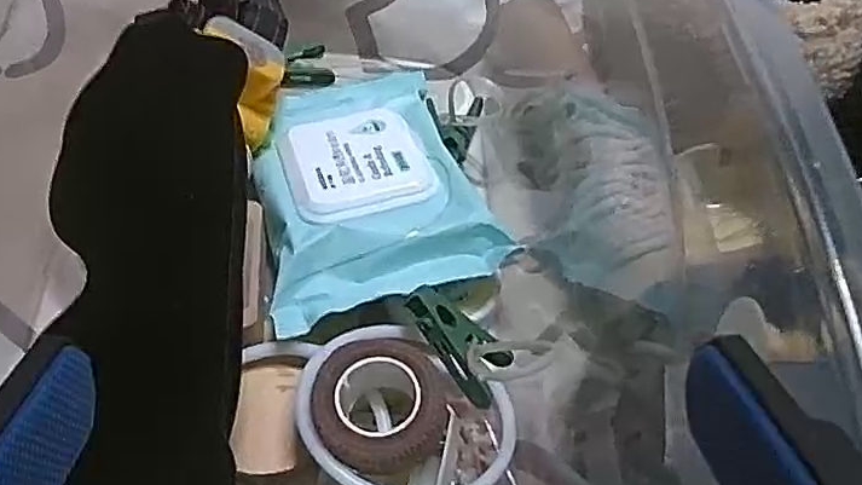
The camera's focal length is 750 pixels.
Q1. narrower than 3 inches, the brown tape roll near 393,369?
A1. yes

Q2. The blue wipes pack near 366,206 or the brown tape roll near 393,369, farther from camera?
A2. the blue wipes pack

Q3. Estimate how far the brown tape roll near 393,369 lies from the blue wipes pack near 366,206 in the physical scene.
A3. approx. 3.2 inches

